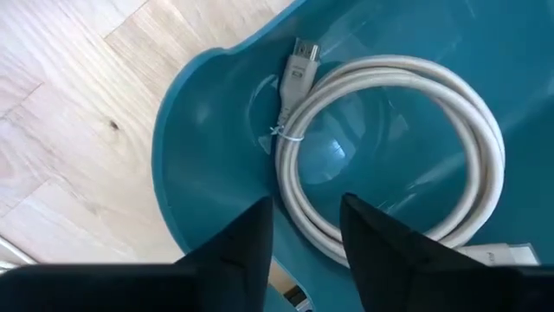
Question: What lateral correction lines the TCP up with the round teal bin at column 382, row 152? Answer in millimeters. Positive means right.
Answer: 69

